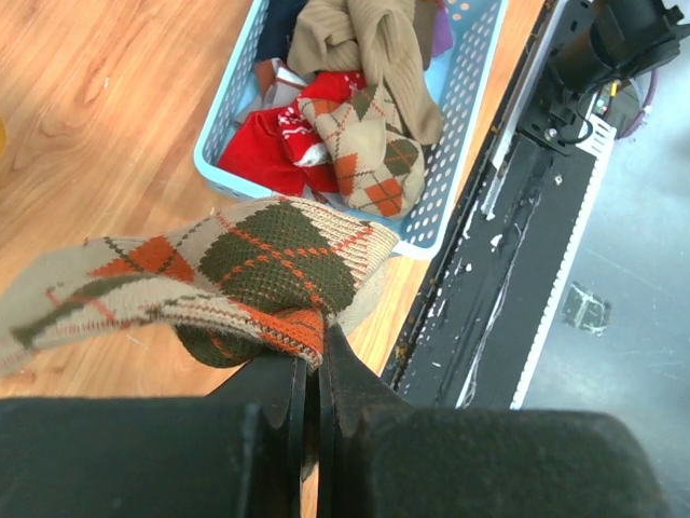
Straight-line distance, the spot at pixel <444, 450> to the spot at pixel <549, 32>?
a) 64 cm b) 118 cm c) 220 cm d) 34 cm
a) 64 cm
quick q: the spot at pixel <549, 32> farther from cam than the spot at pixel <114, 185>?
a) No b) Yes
b) Yes
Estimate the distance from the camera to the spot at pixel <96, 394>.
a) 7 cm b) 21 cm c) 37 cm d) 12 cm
c) 37 cm
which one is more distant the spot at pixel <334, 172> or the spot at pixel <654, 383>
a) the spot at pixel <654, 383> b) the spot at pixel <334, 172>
a) the spot at pixel <654, 383>
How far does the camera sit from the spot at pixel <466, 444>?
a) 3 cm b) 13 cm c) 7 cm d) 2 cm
a) 3 cm
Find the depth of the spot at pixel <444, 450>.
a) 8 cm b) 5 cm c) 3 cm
c) 3 cm
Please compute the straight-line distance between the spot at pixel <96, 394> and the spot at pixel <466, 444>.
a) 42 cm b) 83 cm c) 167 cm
a) 42 cm
